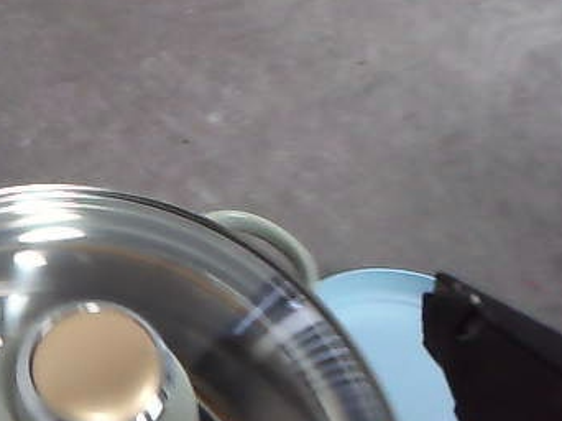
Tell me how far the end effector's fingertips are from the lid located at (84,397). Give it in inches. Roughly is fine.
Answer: Approx. 4 inches.
